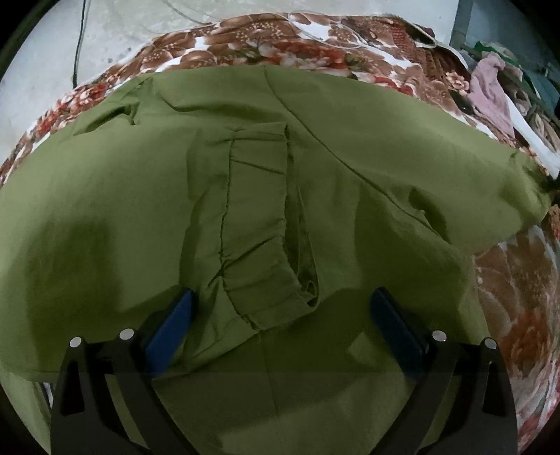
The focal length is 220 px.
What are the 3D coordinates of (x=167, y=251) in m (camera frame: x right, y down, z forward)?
(-0.072, 0.013, 0.120)

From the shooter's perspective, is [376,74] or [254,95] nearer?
[254,95]

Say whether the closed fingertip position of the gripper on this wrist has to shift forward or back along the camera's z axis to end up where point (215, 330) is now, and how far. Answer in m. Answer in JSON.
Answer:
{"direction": "back", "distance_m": 0.029}

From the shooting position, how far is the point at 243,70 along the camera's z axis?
205 mm

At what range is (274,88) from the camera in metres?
0.20

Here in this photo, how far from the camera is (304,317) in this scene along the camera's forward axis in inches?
4.37

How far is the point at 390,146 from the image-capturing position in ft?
0.55

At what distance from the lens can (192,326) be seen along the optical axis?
101 millimetres

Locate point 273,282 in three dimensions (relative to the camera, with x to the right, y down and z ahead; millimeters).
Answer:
(-5, 27, 109)

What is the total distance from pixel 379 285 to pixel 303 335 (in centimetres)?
5.3

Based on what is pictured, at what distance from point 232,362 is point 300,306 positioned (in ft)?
0.17

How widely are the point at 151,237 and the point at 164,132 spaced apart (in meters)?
0.12

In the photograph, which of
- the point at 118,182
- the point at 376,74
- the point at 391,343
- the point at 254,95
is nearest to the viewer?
the point at 391,343

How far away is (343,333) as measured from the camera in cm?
10.7

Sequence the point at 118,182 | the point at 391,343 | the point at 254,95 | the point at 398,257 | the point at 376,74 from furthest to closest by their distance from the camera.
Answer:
the point at 376,74, the point at 254,95, the point at 118,182, the point at 398,257, the point at 391,343

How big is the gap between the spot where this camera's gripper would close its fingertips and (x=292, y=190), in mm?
61

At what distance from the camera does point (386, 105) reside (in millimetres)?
210

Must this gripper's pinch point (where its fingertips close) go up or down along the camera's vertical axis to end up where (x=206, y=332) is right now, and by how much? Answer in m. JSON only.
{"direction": "down", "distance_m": 0.020}

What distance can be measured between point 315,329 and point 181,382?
8.5 centimetres

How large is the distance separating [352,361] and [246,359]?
59 millimetres

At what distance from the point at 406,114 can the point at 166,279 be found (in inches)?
11.83

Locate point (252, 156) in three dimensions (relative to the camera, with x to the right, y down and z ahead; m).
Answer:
(-0.022, -0.055, 0.151)

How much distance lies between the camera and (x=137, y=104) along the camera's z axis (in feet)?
0.61

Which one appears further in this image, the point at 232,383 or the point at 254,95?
the point at 254,95

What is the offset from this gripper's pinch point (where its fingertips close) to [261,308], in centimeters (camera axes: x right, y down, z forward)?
(-1.1, 0.6, -2.4)

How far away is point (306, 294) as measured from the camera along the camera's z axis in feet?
0.36

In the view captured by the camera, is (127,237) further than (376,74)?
No
